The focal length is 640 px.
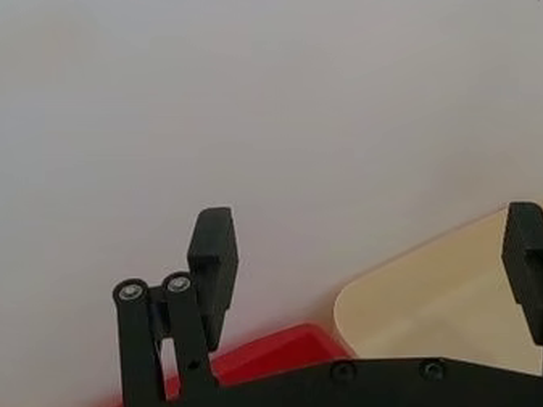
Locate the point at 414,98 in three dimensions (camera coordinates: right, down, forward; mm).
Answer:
(111, -81, 482)

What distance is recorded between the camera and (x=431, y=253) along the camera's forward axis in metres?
0.57

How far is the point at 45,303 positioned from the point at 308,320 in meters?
0.22

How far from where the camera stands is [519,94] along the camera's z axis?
0.56 m

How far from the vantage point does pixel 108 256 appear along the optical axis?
0.40 meters

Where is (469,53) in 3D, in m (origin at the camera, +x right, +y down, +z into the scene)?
(0.159, -0.121, 0.492)

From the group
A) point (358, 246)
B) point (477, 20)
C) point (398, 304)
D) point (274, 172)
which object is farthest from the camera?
point (398, 304)

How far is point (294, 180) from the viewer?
17.78 inches

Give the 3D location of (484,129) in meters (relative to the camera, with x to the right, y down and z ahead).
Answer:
(0.191, -0.067, 0.553)

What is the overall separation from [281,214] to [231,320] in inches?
3.55

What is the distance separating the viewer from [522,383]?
10.6 cm

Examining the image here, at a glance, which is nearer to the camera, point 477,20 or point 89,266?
point 89,266

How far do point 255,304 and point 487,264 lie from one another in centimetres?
27.7

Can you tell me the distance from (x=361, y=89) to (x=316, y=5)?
0.08 m

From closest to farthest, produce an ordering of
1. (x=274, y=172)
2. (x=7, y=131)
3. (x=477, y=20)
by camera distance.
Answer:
1. (x=7, y=131)
2. (x=274, y=172)
3. (x=477, y=20)

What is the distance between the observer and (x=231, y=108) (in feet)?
1.29

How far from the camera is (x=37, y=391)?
417 mm

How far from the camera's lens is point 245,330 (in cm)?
49.9

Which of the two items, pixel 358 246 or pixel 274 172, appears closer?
pixel 274 172

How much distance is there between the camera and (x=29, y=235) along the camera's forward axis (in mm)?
361

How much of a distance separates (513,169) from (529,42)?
13.7 cm

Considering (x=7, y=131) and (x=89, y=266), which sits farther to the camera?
(x=89, y=266)

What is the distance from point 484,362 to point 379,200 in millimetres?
184
